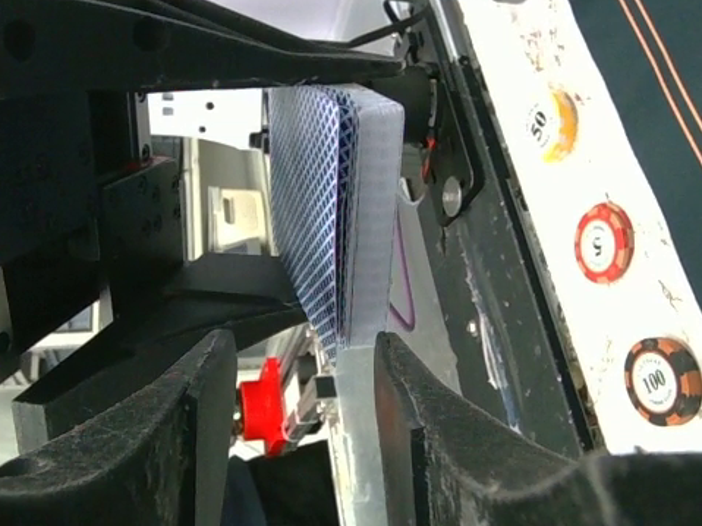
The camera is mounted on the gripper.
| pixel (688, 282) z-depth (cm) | 28.0 |
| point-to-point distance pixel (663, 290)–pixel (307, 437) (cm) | 90.7 |
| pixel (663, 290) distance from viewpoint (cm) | 29.6 |
